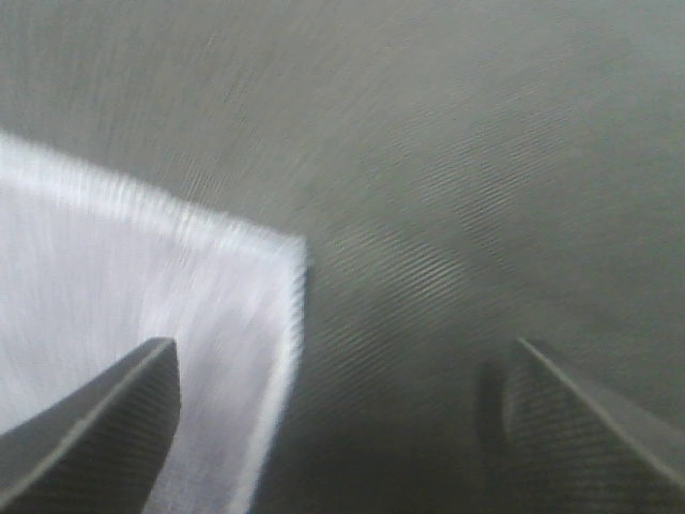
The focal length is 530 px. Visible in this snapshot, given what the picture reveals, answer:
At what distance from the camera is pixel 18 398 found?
15.2cm

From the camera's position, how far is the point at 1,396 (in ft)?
0.496
